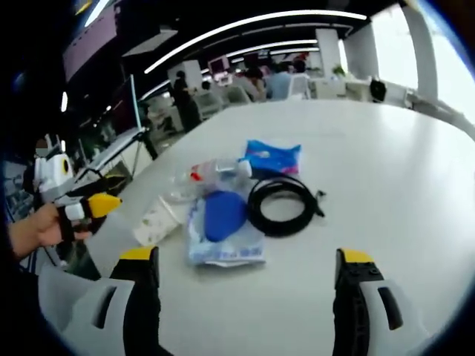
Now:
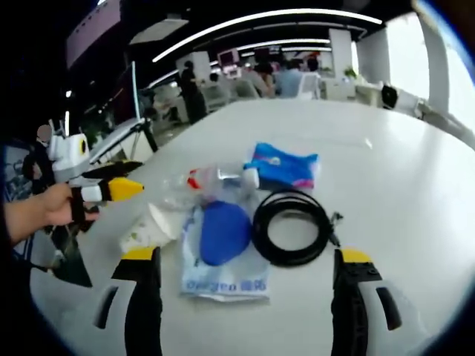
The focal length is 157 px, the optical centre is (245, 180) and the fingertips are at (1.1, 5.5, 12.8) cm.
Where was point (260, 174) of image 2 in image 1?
[252, 165]
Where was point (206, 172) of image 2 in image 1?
[207, 166]
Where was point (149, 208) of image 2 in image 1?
[159, 199]
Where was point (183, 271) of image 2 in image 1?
[190, 247]
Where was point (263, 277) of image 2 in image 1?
[259, 245]
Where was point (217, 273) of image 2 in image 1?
[218, 246]
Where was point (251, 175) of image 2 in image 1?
[244, 166]
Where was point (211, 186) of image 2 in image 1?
[211, 177]
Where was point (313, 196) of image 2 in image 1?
[299, 179]
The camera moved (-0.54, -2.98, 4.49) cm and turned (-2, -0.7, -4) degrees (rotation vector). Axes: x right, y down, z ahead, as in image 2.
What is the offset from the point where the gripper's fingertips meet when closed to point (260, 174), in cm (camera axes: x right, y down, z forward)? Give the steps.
Same point in image 1: (252, 165)
Lens distortion: small
Corrected for the turn = (252, 165) rotated by (2, 0.7, 4) degrees = (255, 160)
Disparity in y = 160 - 174 = -14 px
Pixels from centre = 160 - 180 = -20 px
Depth = (focal length × move down - pixels from centre × move ahead) / disparity = (157 × (-2.98) - (-20) × 4.49) / (-14) = (-467.86 - (-89.8)) / (-14) = -378.06 / (-14) = 27.0 cm
Right of the camera = (x - centre x) × depth / focal length = (260 - 245) × 27.0 / 157 = 2.6 cm
Down from the camera = (y - centre y) × depth / focal length = (174 - 180) × 27.0 / 157 = -1.0 cm
Offset = (right, down, depth) - fingertips = (2.6, -1.0, 27.0) - (1.1, 5.5, 12.8) = (1.5, -6.5, 14.2) cm
Between the fingers? no
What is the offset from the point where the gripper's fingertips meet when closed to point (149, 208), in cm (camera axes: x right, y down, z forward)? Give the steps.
Same point in image 1: (159, 199)
Lens distortion: too large to triangulate
Depth ≈ 19.7 cm
Right of the camera ≈ -14.0 cm
Down from the camera ≈ 4.1 cm
Offset = (right, down, depth) - fingertips = (-14.0, 4.1, 19.7) - (1.1, 5.5, 12.8) = (-15.1, -1.4, 6.9) cm
Between the fingers? no
